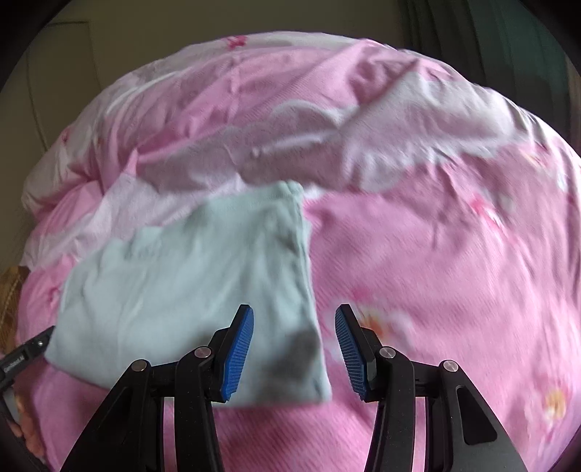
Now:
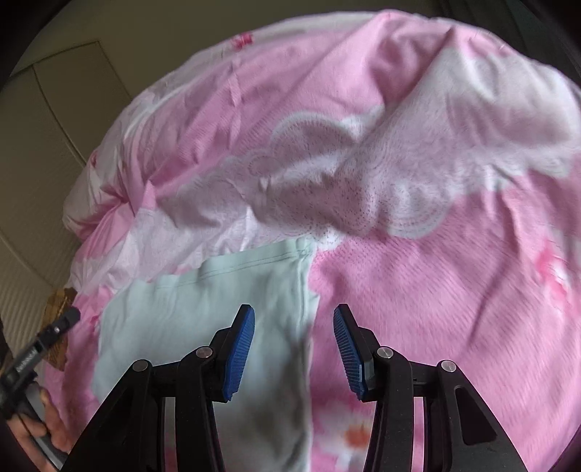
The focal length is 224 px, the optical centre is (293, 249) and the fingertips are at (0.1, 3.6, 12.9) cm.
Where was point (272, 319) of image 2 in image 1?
[271, 241]
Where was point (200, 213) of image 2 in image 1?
[189, 177]
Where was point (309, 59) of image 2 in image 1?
[300, 66]
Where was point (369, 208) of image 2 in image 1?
[346, 169]
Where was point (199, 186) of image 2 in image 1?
[195, 150]
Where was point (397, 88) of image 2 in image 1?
[369, 94]
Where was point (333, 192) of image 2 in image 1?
[319, 156]
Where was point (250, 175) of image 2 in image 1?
[245, 144]
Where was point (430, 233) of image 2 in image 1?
[390, 188]
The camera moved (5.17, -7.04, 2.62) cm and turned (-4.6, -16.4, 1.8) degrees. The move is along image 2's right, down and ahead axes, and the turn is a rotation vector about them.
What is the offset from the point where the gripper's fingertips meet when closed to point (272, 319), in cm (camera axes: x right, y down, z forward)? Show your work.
Match in image 1: (271, 241)
Lens distortion: small
Without the rotation = (271, 241) rotated by (4.6, 16.4, -1.8) degrees = (335, 222)
Disparity in y = 222 − 319 = -97 px
Pixels from centre = 222 − 249 = -27 px
Depth = (focal length × move down − pixels from centre × move ahead) / disparity = (224 × (-7.04) − (-27) × 2.62) / (-97) = (-1576.96 − (-70.74)) / (-97) = -1506.22 / (-97) = 15.5 cm
Right of the camera = (x − centre x) × depth / focal length = (272 − 293) × 15.5 / 224 = -1.5 cm
Down from the camera = (y − centre y) × depth / focal length = (319 − 249) × 15.5 / 224 = 4.8 cm
Offset = (right, down, depth) − fingertips = (-1.5, 4.8, 15.5) − (0.1, 3.6, 12.9) = (-1.6, 1.2, 2.6) cm
Between the fingers? no
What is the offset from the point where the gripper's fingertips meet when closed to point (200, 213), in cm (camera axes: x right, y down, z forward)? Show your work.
Match in image 1: (189, 177)
Lens distortion: too large to triangulate
Depth by eye ≈ 26.1 cm
Right of the camera ≈ -11.7 cm
Down from the camera ≈ -4.5 cm
Offset = (right, down, depth) − fingertips = (-11.7, -4.5, 26.1) − (0.1, 3.6, 12.9) = (-11.8, -8.1, 13.2) cm
Between the fingers? no
